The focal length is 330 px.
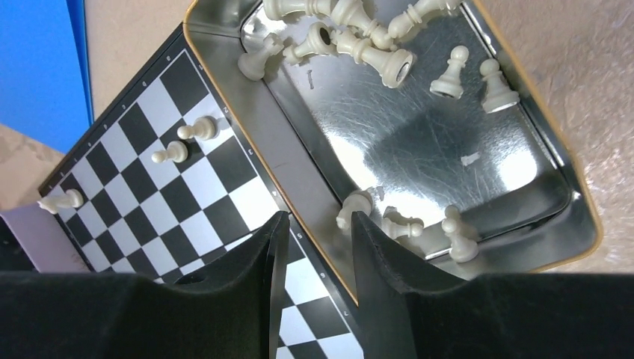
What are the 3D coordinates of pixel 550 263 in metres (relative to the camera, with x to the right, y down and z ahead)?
(0.093, 0.032, 0.131)

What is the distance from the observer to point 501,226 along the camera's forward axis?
178 mm

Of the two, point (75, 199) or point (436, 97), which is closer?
point (436, 97)

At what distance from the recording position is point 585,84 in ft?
0.488

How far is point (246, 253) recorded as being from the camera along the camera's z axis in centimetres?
9.4

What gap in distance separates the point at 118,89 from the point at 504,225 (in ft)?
0.996

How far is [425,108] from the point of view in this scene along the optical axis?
0.176m

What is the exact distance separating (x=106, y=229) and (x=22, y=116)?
15.3 centimetres

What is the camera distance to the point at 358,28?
17.5cm

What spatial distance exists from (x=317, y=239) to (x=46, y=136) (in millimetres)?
325

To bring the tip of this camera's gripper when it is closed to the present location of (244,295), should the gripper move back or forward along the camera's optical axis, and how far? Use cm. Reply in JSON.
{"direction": "back", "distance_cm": 8.7}

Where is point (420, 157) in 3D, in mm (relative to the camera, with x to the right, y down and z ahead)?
(55, -16, 185)

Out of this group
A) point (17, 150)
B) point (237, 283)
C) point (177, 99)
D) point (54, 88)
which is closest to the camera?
point (237, 283)

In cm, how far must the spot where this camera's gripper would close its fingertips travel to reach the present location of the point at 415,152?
7.3

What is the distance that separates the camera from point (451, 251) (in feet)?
0.601

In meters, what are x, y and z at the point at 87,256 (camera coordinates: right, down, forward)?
(-0.249, 0.076, 0.340)

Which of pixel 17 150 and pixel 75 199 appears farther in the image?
pixel 17 150

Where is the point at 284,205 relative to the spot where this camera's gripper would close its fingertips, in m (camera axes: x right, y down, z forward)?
(-0.024, -0.001, 0.069)

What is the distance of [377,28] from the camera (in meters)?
0.166

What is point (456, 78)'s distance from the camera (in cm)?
15.8

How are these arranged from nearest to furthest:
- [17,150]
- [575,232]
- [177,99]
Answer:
[575,232]
[177,99]
[17,150]

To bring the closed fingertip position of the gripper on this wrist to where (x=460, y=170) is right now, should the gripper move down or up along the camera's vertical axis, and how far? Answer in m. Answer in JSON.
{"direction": "up", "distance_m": 0.023}

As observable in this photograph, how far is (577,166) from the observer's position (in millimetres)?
118

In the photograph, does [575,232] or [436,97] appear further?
[436,97]

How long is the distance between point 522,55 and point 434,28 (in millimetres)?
44

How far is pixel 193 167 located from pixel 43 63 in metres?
0.187

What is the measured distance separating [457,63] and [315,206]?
10.6cm
